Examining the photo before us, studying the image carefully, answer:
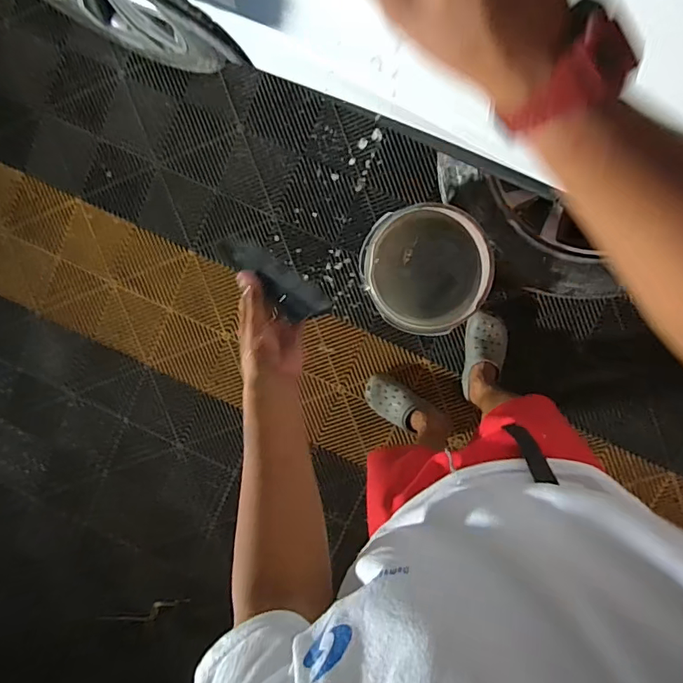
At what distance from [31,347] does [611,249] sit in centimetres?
174.3

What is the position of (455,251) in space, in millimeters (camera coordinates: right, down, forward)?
(309, -244, 1318)

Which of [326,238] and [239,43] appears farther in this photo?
[326,238]

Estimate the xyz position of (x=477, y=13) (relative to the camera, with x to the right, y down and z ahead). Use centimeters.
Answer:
(6.7, -16.1, 23.9)

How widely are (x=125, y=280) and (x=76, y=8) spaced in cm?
74.4

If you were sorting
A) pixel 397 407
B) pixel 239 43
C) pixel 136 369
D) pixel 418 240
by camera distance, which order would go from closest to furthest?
pixel 239 43 < pixel 418 240 < pixel 397 407 < pixel 136 369

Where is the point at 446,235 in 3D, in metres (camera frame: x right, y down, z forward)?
(0.281, -0.283, 1.305)

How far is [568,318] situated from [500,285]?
0.215 m

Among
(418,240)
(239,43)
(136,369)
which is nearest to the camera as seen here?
(239,43)

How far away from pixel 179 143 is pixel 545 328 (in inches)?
49.62

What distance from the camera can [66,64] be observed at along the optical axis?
149.3 cm

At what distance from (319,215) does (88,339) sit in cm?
83.0

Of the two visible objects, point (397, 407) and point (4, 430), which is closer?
point (397, 407)

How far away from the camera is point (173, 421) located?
166.3 centimetres

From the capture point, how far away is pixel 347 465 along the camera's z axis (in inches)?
60.51

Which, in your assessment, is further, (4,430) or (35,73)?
(4,430)

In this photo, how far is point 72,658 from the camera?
158.9cm

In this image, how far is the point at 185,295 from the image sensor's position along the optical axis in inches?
61.23

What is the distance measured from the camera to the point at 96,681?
1580 mm

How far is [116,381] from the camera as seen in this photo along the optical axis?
1.605m

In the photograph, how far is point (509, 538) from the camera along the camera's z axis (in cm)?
37.3

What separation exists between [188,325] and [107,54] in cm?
84.7

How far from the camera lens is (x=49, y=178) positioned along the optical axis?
1.554 meters
